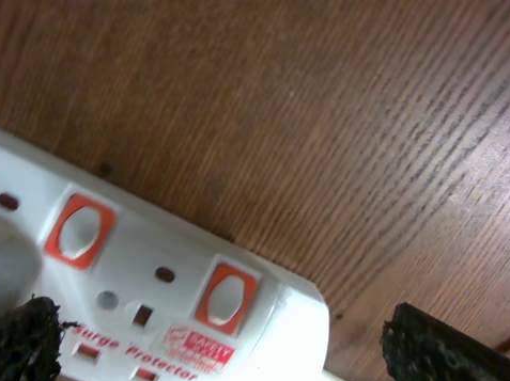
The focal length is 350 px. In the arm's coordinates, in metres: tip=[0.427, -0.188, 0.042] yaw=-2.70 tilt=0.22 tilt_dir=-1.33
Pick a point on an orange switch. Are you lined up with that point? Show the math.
Orange switch: at (231, 288)
Going straight down, the gripper lands at: (223, 275)
Error right in the image ≈ 0.003 m
Error up in the image ≈ -0.005 m
Image right, in the arm's axes = (cos(yaw), sin(yaw)) = (cos(-2.70), sin(-2.70)) = (-0.904, -0.427)
Image up, in the arm's axes = (-sin(yaw), cos(yaw)) = (0.427, -0.904)
Move = error right × image right + error up × image up = 0.003 × (-0.904, -0.427) + (-0.005) × (0.427, -0.904) = (-0.005, 0.003) m
Goal = tip + move = (0.427, -0.188) + (-0.005, 0.003) = (0.422, -0.185) m
Distance to move = √((-0.005)² + 0.003²) = 0.006 m
Lined up (within 0.02 m)? 0.006 < 0.02, so yes
